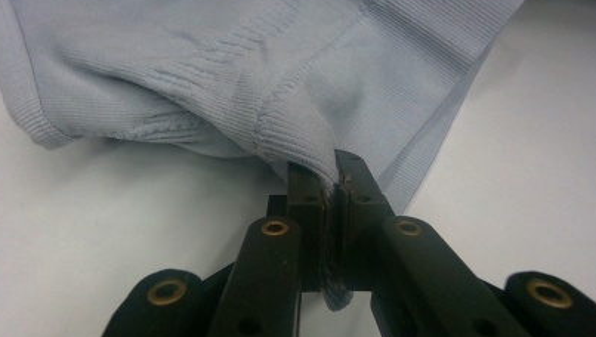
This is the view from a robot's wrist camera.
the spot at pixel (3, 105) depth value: 160 mm
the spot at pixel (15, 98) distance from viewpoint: 102 mm
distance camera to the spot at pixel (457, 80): 148 mm
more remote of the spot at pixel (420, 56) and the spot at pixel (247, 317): The spot at pixel (420, 56)
